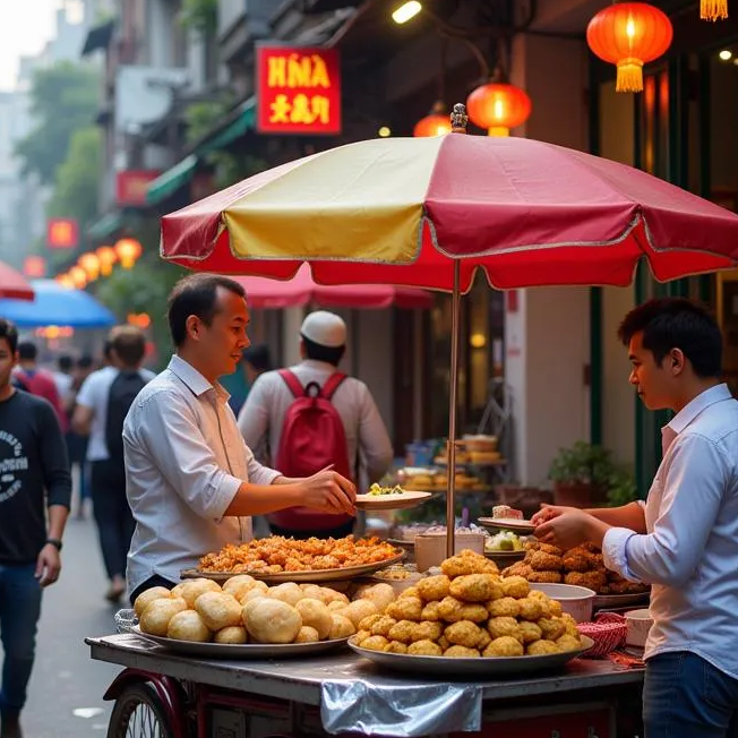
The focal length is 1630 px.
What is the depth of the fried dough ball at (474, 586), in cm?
473.4
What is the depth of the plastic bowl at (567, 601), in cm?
525.0
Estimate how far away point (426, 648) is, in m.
4.602
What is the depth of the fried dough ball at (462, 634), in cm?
460.9
